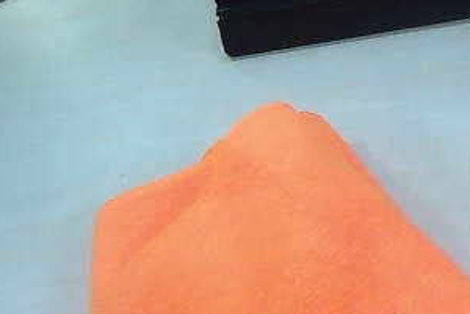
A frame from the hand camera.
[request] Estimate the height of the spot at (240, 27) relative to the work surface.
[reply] 0.8 inches.
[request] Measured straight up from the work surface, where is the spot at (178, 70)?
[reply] 0.0 inches.
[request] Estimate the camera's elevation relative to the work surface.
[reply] 9.8 inches.
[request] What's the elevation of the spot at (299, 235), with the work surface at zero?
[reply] 2.2 inches.
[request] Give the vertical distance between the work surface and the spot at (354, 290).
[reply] 2.0 inches.
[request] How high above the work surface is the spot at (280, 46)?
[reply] 0.0 inches.
